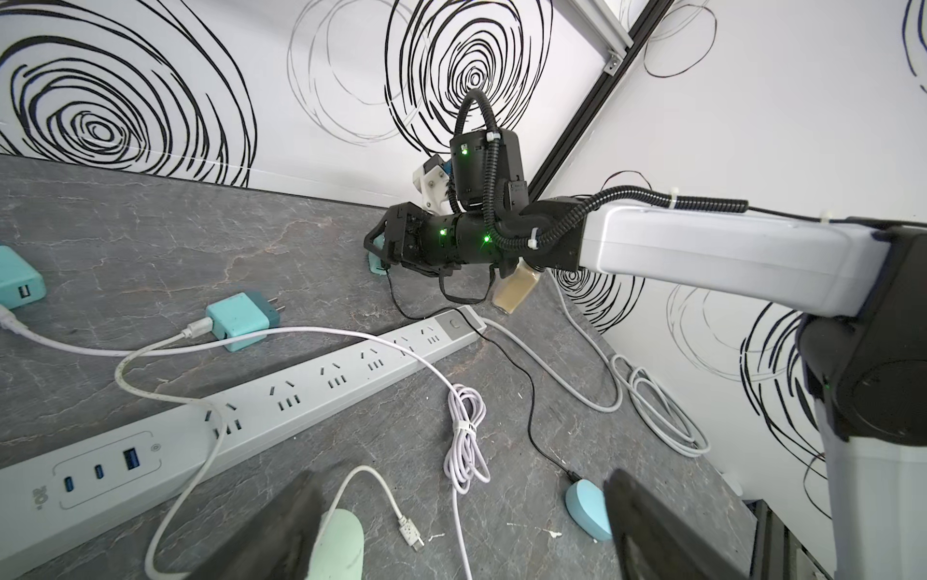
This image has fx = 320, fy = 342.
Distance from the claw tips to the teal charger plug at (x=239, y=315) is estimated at 28.0 centimeters.
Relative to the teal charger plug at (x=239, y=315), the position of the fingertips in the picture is lower.
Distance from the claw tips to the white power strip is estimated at 21.8 centimeters.
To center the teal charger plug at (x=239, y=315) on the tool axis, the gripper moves 19.8 centimeters left and 5.9 centimeters down.
